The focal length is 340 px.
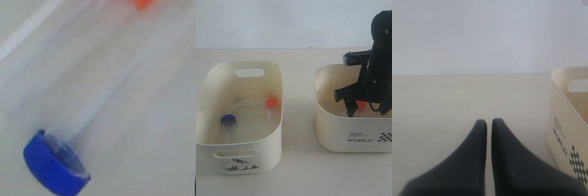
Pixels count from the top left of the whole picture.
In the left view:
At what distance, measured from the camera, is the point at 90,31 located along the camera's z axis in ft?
0.530

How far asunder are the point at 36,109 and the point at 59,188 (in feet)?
0.137

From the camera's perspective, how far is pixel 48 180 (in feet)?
0.509

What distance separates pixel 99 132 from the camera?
0.585 feet

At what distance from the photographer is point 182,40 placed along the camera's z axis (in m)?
0.165

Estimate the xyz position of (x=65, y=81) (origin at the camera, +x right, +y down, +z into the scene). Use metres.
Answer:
(-0.017, -0.009, 0.169)

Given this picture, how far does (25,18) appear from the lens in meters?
0.158

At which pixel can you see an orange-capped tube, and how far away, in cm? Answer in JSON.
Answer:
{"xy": [83, 12], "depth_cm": 15.8}

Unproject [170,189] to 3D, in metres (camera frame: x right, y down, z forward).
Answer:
(0.041, 0.051, 0.190)

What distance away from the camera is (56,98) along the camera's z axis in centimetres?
17.2

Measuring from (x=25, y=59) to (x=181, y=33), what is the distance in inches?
3.04

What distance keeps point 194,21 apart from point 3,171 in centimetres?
12.6

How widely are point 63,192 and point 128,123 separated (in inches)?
1.91

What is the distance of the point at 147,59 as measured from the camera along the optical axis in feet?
0.548

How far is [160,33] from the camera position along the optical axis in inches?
6.43

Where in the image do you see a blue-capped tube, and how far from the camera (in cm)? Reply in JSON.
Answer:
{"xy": [104, 114], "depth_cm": 17.5}
